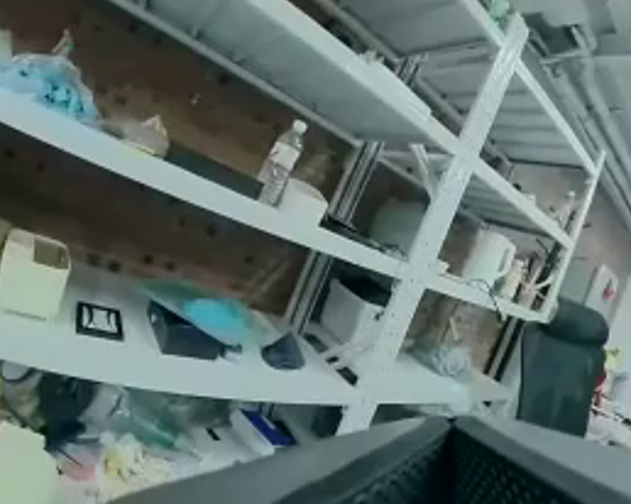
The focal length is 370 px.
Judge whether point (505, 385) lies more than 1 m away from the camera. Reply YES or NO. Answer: YES
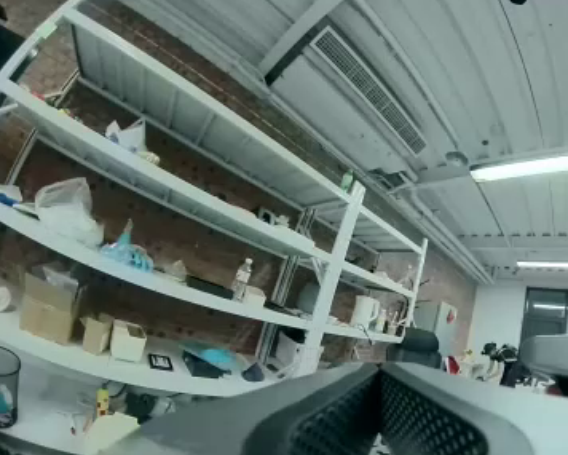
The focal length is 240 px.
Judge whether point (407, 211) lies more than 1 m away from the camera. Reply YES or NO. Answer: YES
